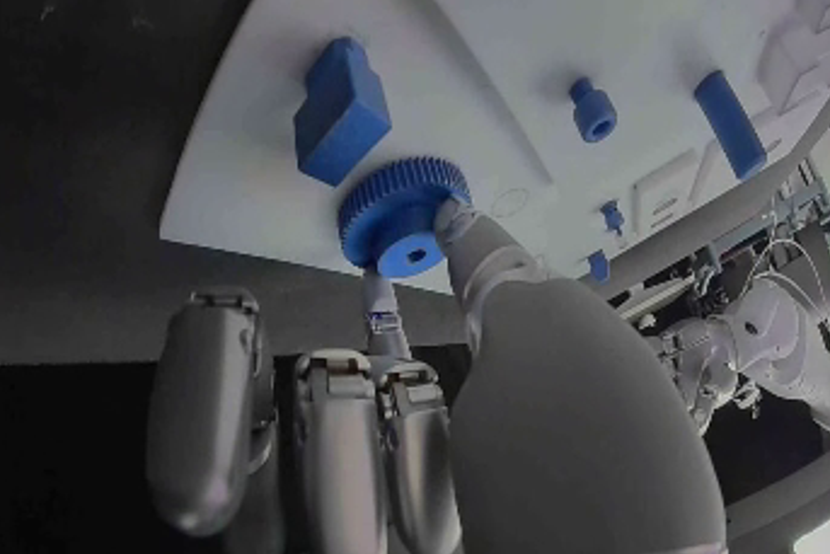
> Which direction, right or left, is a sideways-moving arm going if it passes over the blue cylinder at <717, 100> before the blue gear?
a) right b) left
b)
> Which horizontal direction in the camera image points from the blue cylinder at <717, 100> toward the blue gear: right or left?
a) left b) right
a)
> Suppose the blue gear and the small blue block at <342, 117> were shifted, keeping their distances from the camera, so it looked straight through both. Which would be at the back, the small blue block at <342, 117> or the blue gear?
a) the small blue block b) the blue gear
b)
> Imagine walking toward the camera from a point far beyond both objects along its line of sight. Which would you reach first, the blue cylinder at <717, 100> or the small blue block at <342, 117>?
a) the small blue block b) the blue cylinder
b)
